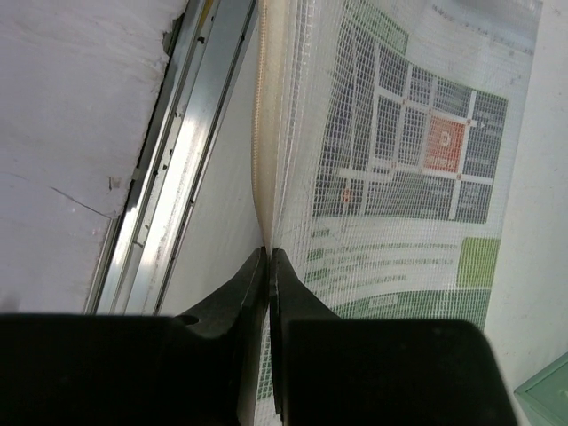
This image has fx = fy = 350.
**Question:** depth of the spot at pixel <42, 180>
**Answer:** about 219 millimetres

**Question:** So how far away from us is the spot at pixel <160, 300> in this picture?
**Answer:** about 241 millimetres

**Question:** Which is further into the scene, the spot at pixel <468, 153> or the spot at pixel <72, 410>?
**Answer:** the spot at pixel <468, 153>

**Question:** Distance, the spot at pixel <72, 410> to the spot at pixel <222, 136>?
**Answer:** about 217 millimetres

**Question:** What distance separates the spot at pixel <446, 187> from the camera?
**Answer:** about 248 millimetres

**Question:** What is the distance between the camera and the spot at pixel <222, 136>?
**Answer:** about 233 millimetres

